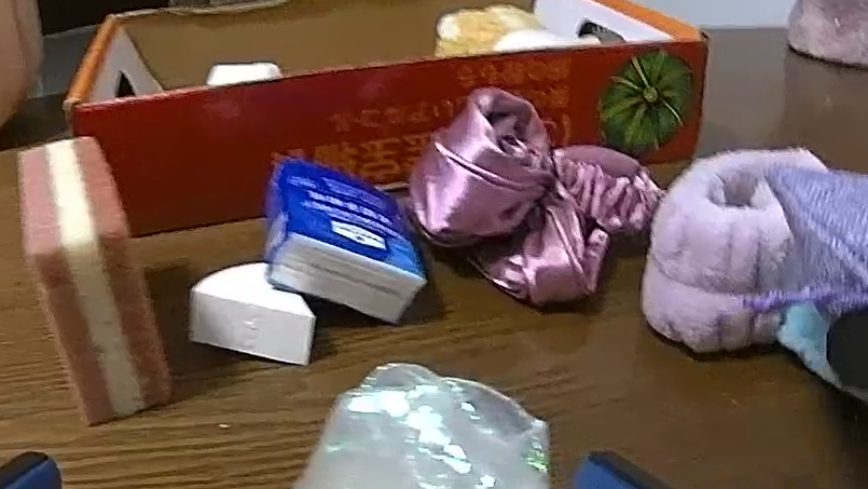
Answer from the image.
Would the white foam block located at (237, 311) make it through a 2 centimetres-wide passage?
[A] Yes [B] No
[B]
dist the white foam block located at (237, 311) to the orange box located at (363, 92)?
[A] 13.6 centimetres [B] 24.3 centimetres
[A]
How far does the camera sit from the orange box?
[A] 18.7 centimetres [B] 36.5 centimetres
[B]
